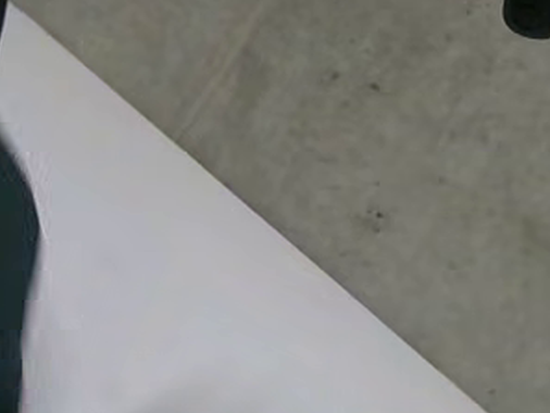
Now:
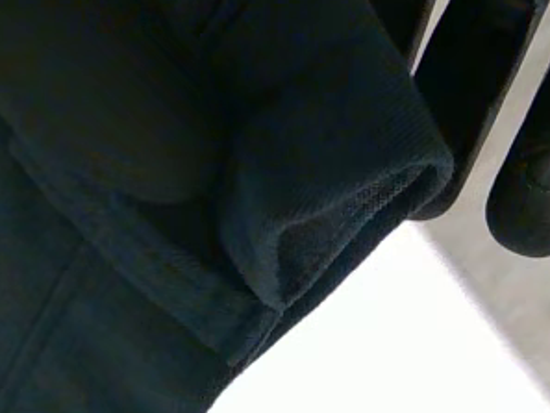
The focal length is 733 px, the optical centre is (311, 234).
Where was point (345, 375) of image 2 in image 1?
[162, 316]
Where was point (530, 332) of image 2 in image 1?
[345, 251]
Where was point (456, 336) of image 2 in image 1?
[273, 267]
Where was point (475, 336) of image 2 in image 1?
[292, 265]
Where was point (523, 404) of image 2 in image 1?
[353, 320]
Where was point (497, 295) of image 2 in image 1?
[306, 223]
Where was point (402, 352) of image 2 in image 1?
[220, 288]
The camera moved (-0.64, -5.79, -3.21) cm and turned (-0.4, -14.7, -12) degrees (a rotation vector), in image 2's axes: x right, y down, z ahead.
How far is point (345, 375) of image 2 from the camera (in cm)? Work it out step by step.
In image 1: (162, 316)
Lens distortion: small
Without the rotation = (162, 316) rotated by (0.4, 14.7, 12) degrees = (338, 297)
Parallax in y = 297 - 375 = -78 px
Pixels from centre = 297 - 234 = 63 px
Depth = (focal length * move down - pixels from centre * move ahead) / parallax = (733 * (-5.79) - 63 * (-3.21)) / (-78) = (-4244.07 - (-202.23)) / (-78) = -4041.84 / (-78) = 51.8 cm
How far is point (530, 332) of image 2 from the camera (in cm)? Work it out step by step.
In image 1: (345, 251)
Lens distortion: small
Without the rotation = (345, 251) rotated by (0.4, 14.7, 12) degrees = (535, 274)
Parallax in y = 274 - 332 = -58 px
Pixels from centre = 274 - 234 = 40 px
Depth = (focal length * move down - pixels from centre * move ahead) / parallax = (733 * (-5.79) - 40 * (-3.21)) / (-58) = (-4244.07 - (-128.4)) / (-58) = -4115.67 / (-58) = 71.0 cm
